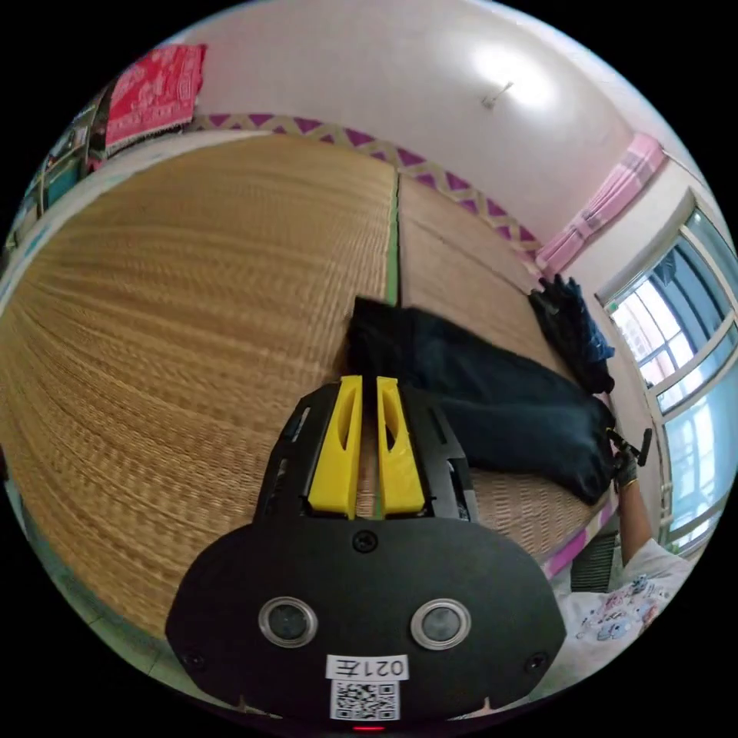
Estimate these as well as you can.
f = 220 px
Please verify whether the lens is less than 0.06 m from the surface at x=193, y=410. no
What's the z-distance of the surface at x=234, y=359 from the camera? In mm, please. About 182 mm from the camera.
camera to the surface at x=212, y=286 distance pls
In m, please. Estimated at 0.203 m.
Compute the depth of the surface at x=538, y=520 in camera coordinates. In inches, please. It's about 9.7 in away.
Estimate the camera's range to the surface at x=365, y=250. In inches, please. 14.1 in.
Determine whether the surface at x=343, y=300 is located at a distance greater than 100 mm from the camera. yes
